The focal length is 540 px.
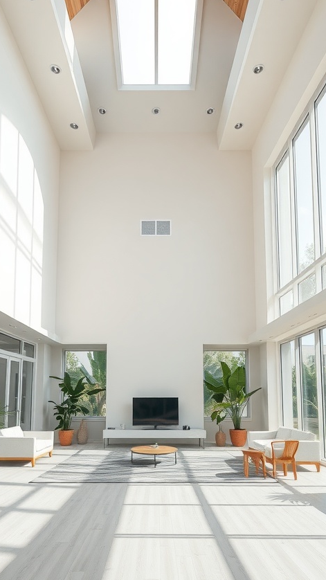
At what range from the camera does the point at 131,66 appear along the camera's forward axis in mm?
12576

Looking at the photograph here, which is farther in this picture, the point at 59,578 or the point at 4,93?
the point at 4,93

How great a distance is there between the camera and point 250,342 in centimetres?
1262

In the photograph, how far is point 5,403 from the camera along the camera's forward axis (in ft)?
34.2

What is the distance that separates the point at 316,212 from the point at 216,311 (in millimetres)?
4602

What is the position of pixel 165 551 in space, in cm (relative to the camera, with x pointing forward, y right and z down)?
(439, 2, 212)

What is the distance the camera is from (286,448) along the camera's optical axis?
25.3 feet

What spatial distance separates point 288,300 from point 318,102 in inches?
147

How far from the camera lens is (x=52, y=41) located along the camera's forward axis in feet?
31.1

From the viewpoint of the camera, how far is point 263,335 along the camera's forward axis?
36.6ft

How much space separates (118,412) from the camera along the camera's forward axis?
12.4 metres

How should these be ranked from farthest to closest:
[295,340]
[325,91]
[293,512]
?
[295,340] > [325,91] > [293,512]

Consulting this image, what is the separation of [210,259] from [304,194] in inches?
148

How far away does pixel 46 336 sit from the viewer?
37.4 ft

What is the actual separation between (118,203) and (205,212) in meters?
2.13

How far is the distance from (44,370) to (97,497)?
256 inches

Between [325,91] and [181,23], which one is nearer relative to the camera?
[325,91]

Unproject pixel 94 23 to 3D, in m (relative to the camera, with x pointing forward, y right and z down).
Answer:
(11.78, -1.48, -5.75)

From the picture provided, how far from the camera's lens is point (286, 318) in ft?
29.7

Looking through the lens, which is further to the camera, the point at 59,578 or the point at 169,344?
the point at 169,344

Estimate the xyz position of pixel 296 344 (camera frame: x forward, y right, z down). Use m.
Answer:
(10.58, 2.60, 1.06)

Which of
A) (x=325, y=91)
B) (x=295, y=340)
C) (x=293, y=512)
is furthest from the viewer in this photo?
(x=295, y=340)

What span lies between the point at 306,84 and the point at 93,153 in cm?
634
